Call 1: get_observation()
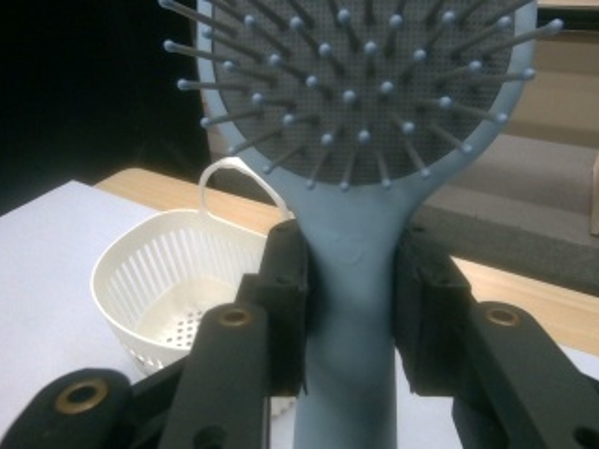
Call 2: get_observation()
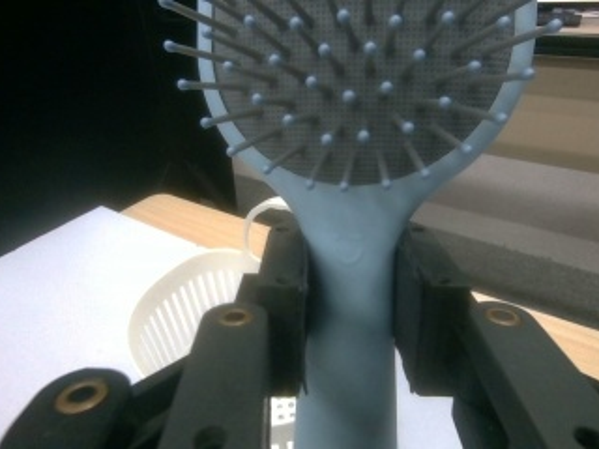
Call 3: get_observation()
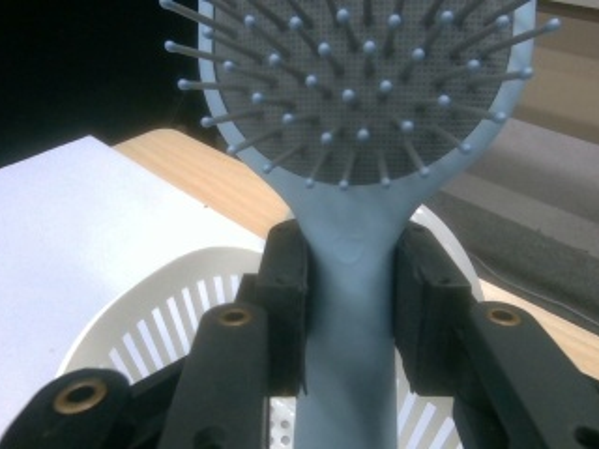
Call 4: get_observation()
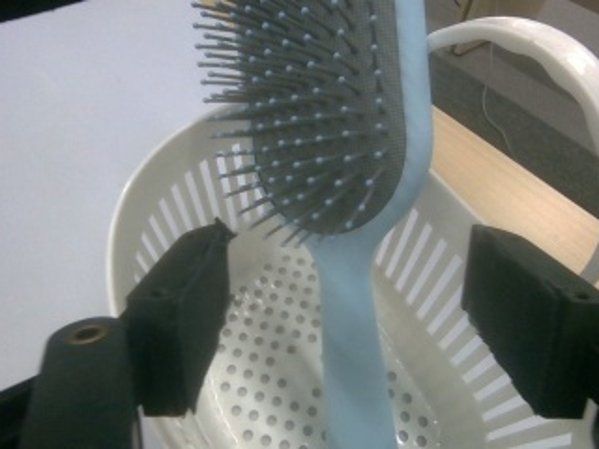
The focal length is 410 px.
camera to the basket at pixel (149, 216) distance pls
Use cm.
It's 15.0 cm away.
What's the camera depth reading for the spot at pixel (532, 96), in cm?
150.6 cm from the camera.
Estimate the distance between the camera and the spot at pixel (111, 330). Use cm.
Looks like 6.4 cm.
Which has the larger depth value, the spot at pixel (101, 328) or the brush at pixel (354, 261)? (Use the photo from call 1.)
I'd go with the spot at pixel (101, 328).
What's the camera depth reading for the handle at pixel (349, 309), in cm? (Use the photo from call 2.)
Roughly 9.1 cm.
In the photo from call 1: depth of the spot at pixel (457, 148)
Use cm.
7.9 cm from the camera.
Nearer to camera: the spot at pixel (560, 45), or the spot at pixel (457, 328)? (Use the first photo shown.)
The spot at pixel (457, 328), I think.
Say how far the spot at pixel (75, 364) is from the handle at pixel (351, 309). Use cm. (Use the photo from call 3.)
Best guess: 11.4 cm.
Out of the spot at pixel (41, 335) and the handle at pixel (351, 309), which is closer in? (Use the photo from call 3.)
The handle at pixel (351, 309) is nearer.
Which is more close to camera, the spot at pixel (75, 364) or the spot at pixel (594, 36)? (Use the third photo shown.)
The spot at pixel (75, 364) is the nearer one.
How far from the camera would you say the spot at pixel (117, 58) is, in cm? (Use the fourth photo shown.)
Its depth is about 35.2 cm.
